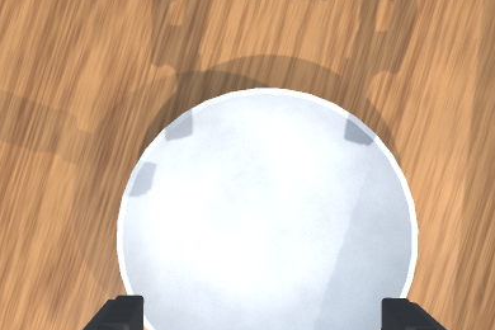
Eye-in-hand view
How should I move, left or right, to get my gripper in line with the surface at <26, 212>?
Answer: Left.
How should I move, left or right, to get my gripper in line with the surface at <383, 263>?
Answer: Right.
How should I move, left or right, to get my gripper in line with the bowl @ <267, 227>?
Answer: Right.
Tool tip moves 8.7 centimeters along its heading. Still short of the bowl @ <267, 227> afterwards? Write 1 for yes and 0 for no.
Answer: 1
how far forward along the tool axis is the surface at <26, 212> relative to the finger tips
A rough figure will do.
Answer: 13 centimeters.
